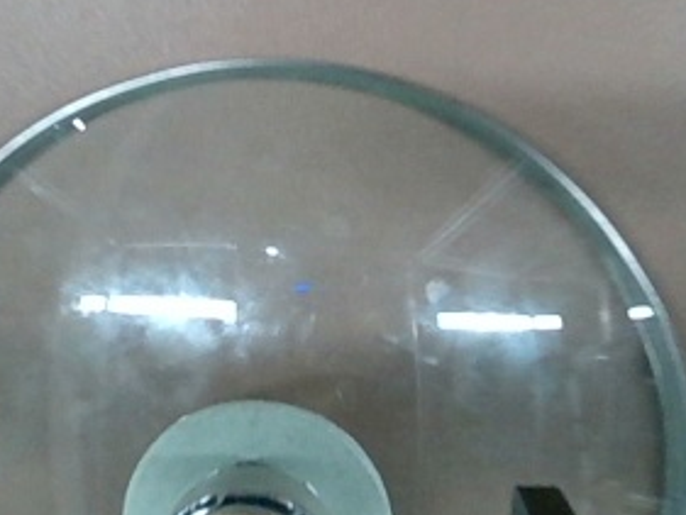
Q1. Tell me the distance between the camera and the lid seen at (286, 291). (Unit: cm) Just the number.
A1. 27.4

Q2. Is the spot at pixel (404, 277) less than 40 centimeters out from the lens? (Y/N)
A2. Y.

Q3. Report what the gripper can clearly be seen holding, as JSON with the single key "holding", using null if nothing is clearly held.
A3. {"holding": null}

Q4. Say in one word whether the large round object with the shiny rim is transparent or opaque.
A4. Transparent

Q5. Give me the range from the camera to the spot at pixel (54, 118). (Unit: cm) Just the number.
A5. 26.4

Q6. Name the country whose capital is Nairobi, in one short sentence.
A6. Nairobi is the capital of Kenya.

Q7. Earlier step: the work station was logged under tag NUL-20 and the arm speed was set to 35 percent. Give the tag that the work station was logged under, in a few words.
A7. Tag NUL-20

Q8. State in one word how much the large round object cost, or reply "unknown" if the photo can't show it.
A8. Unknown

